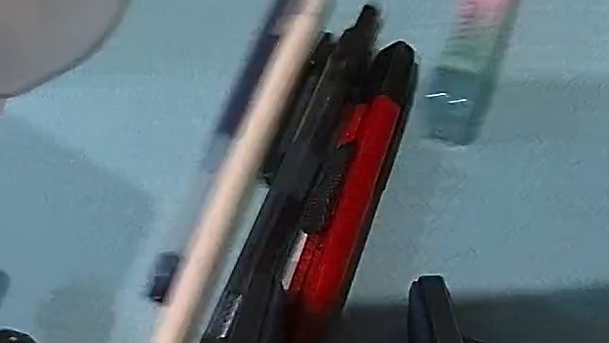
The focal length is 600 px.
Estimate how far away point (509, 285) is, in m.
0.127
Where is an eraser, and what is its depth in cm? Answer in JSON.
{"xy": [471, 54], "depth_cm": 13.5}
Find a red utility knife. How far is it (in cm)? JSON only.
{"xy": [353, 196], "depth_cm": 13.6}
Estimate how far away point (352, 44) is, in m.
0.156
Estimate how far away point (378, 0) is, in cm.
17.1
